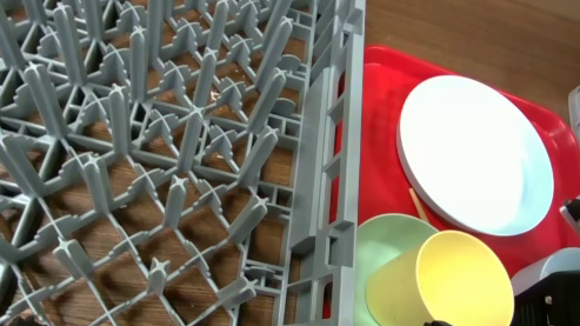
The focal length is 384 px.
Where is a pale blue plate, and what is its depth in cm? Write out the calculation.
Pixel: (472, 153)
Edges: (410, 93), (539, 223)
Apparent span = √((539 - 410)² + (223 - 93)²) = 183 px
Actual span ≈ 18.6 cm
Distance = focal length · actual span / apparent span = 384 · 18.6 / 183 = 39.0 cm
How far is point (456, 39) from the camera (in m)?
0.483
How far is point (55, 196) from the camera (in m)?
0.302
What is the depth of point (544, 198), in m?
0.395
